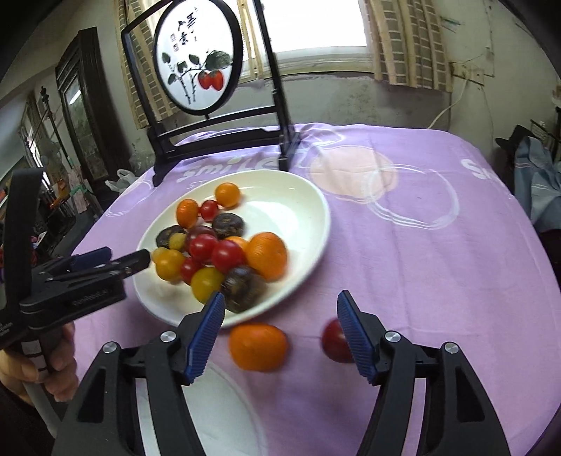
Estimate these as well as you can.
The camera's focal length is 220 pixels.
In camera coordinates, the orange at x=257, y=346 has a depth of 14.2 centimetres.
Relative to the blurred tomato at x=334, y=340, the point at x=417, y=285 is further back by 3.9 centimetres.
The point at x=347, y=89 is at a depth of 77.1 centimetres.
The estimated distance from the blurred tomato at x=334, y=340 to the orange at x=257, y=346 is 5.6 centimetres.
The distance from the camera to the plate at x=316, y=224 comes out to 24.1 centimetres.
From the viewpoint of this photo, the point at x=367, y=387 is 13.1 centimetres away.
